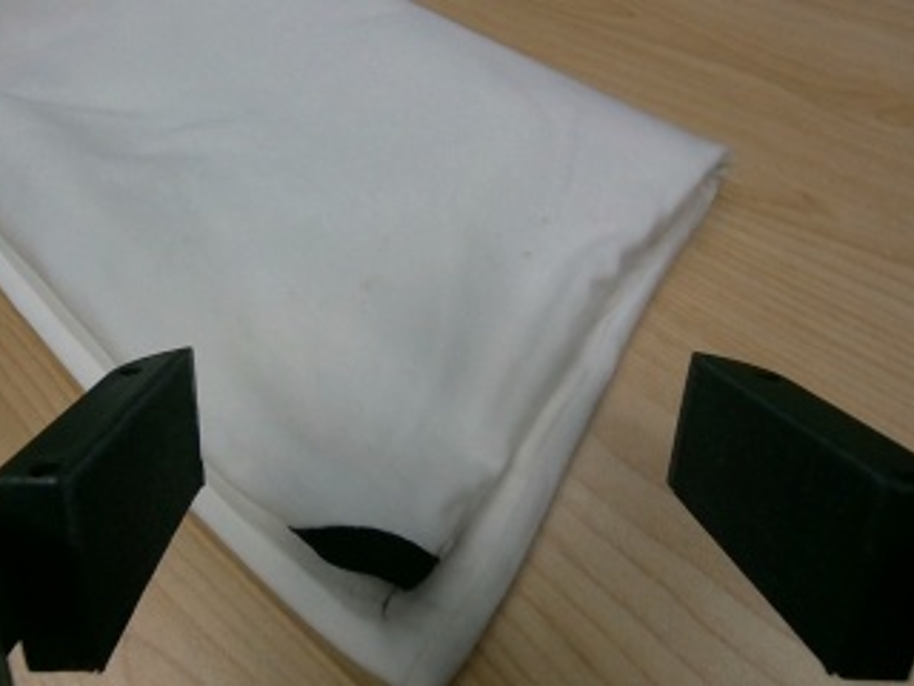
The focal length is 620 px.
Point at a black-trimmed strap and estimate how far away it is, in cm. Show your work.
Pixel: (369, 550)
Edge pixels: (305, 529), (429, 572)
Size in the image = √((429 − 305)² + (572 − 529)²) = 131 px
Physical size ≈ 2.8 cm
Distance = focal length × physical size / size in the image = 620 × 2.8 / 131 = 13.3 cm
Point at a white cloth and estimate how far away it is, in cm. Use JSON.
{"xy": [289, 184], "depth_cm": 21.4}
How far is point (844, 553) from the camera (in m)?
0.07
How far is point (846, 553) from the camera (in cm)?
6.7
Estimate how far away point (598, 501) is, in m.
0.15
